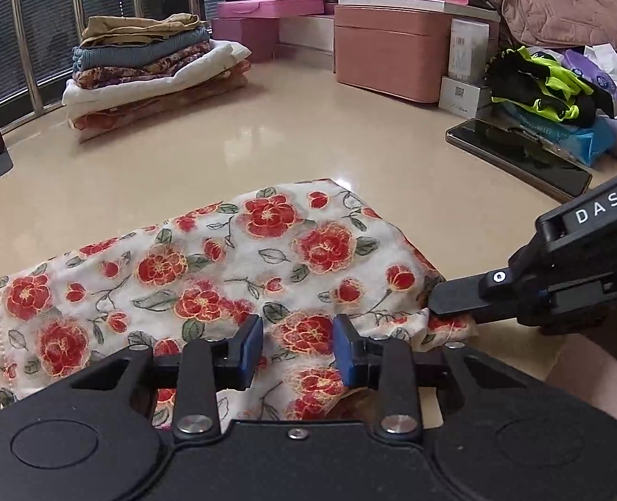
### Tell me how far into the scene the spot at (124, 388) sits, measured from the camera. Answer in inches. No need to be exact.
3

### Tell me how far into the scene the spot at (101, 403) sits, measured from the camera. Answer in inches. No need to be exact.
2

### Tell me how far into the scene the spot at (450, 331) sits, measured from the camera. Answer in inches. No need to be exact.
6

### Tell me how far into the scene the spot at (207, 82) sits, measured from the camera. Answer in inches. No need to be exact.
17

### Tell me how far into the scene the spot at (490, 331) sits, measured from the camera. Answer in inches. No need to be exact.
7

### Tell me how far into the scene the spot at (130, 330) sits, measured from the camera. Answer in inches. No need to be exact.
6

